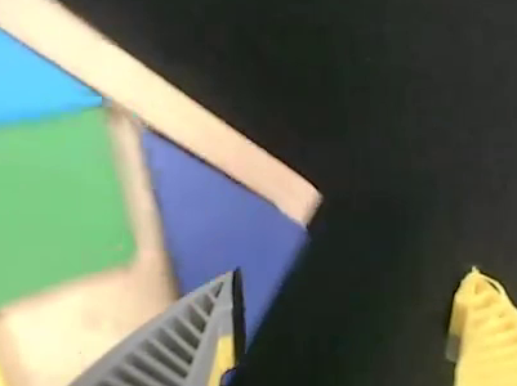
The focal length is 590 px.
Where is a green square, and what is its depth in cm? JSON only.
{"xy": [27, 196], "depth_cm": 12.3}
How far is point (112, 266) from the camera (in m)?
0.136
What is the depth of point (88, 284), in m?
0.133
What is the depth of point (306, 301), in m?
0.170
